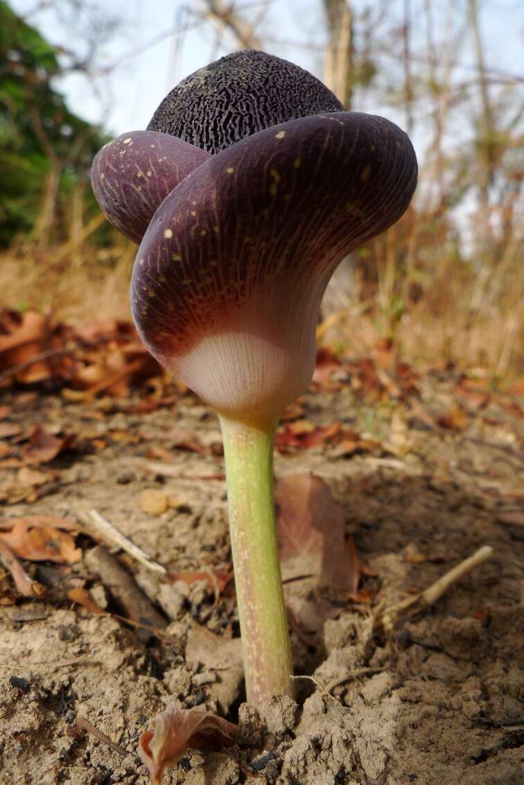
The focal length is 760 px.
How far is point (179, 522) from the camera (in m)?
0.395
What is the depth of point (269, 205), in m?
0.219
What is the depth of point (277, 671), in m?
0.273
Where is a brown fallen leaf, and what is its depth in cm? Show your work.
Position in the image: (314, 532)
Opposite edges: (289, 476), (346, 590)
Apparent size = sqrt((346 - 289)**2 + (590 - 476)**2) = 127 px
Physical size ~ 6.3 cm
Depth = focal length * physical size / apparent size = 760 * 6.3 / 127 = 37.7 cm
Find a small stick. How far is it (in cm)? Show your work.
Position in the image: (435, 587)
Opposite edges: (380, 623), (493, 549)
Apparent size = sqrt((493 - 380)**2 + (623 - 549)**2) = 135 px
Physical size ~ 6.1 cm
Depth = focal length * physical size / apparent size = 760 * 6.1 / 135 = 34.3 cm
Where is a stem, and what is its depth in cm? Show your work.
Position in the image: (258, 560)
Opposite edges: (243, 424), (269, 697)
Apparent size = sqrt((269 - 243)**2 + (697 - 424)**2) = 274 px
Physical size ~ 9.8 cm
Depth = focal length * physical size / apparent size = 760 * 9.8 / 274 = 27.2 cm
